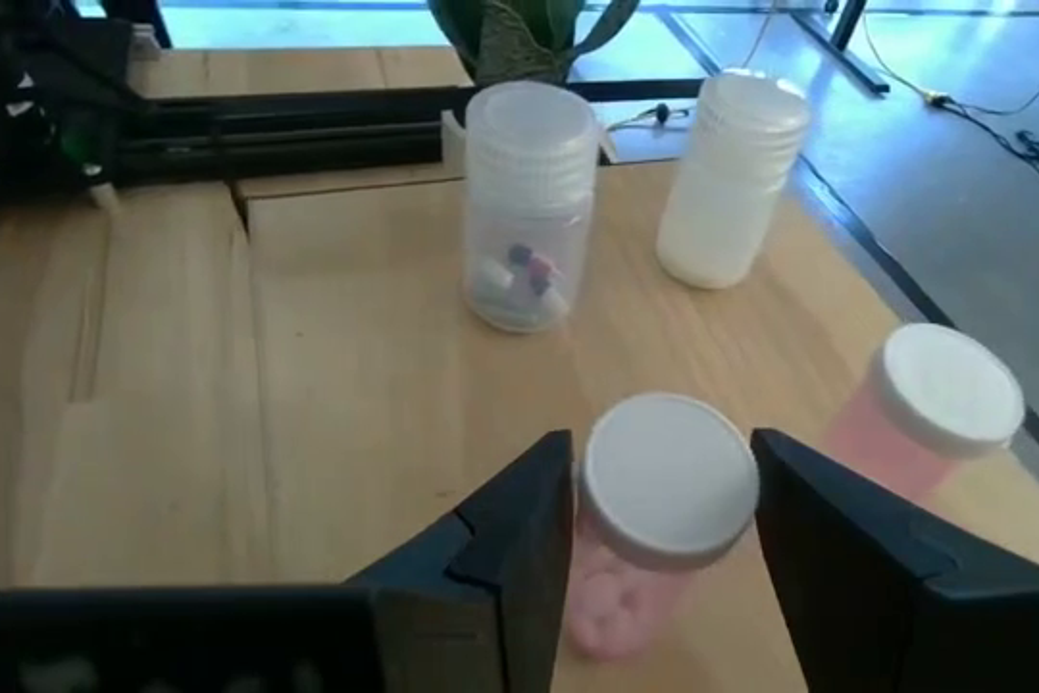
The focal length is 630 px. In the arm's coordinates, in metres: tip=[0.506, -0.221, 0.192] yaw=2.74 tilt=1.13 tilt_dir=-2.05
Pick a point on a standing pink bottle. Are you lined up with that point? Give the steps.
Standing pink bottle: at (639, 578)
Where the gripper would land if lowered straight down: (672, 454)
Gap right in the image: about -0.006 m
Gap up in the image: about -0.023 m
Image right, in the arm's axes = (cos(yaw), sin(yaw)) = (cos(2.74), sin(2.74)) = (-0.920, 0.391)
Image up, in the arm's axes = (-sin(yaw), cos(yaw)) = (-0.391, -0.920)
Move = gap right * image right + gap up * image up = -0.006 * (-0.920, 0.391) + (-0.023) * (-0.391, -0.920) = (0.015, 0.019) m
Goal = tip + move = (0.506, -0.221) + (0.015, 0.019) = (0.521, -0.202) m
Length of the move = sqrt(0.015^2 + 0.019^2) = 0.024 m
Lined up (within 0.02 m)? 0.024 >= 0.02, so no
